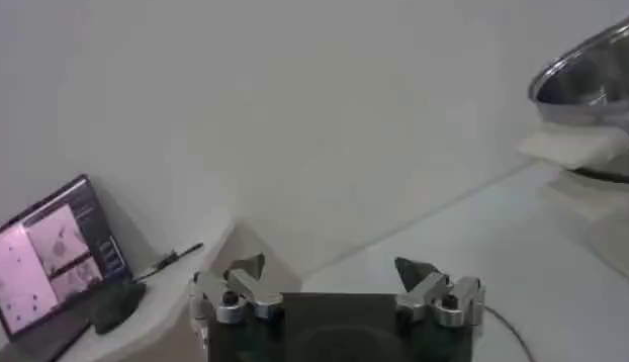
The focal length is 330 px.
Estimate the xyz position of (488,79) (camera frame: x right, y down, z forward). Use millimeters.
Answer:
(327, -190, 621)

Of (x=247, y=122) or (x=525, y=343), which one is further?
(x=247, y=122)

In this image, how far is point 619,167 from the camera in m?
0.275

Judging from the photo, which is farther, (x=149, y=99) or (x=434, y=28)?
(x=149, y=99)

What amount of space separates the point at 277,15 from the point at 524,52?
45.5 cm

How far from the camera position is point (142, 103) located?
0.666 m

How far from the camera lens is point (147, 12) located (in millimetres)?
612

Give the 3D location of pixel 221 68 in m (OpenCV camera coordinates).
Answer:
(-0.178, -0.216, 0.637)

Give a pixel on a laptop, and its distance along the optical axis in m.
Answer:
(53, 256), 0.737 m

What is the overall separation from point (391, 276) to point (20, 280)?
2.722 ft

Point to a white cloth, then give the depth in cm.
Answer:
(577,145), 27.4 cm

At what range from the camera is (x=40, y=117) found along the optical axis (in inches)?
27.06

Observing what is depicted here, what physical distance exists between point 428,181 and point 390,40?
28.5 cm

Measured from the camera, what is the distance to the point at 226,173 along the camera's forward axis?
2.309 ft

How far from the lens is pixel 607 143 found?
0.257 metres

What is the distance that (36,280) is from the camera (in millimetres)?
751

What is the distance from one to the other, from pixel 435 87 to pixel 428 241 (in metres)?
0.292

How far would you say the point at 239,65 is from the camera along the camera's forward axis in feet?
2.078
